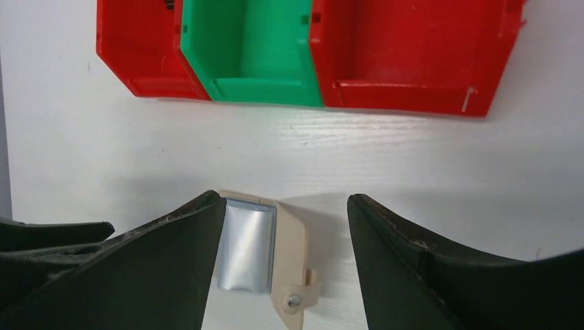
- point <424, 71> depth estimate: 244 millimeters.
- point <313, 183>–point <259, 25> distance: 173 millimeters.
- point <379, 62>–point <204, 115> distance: 202 millimeters.
